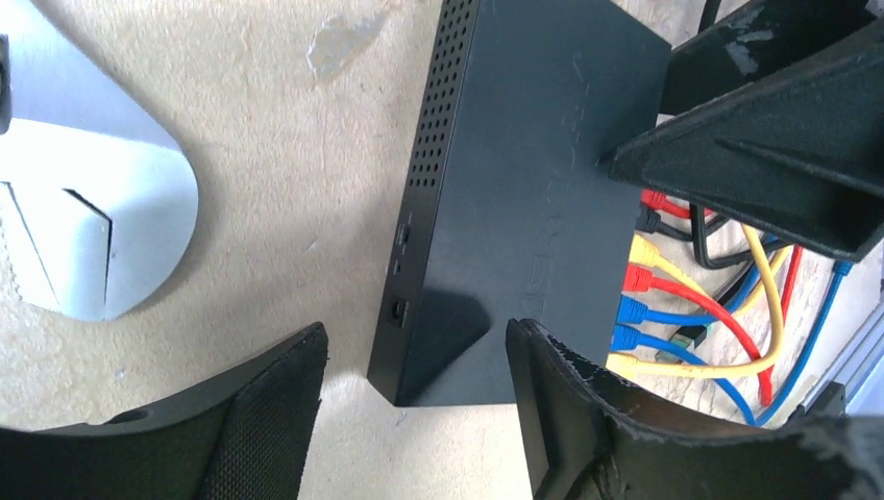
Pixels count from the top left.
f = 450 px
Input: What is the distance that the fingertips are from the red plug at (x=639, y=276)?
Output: I estimate 4.8 in.
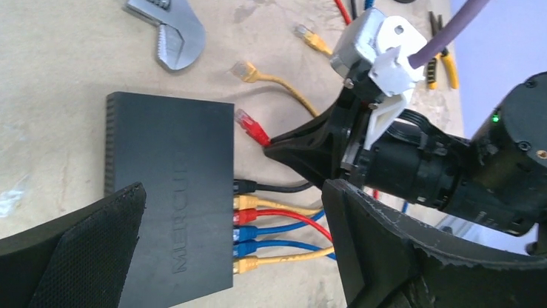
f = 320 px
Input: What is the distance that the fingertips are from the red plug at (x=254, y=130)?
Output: I estimate 6.5 in.
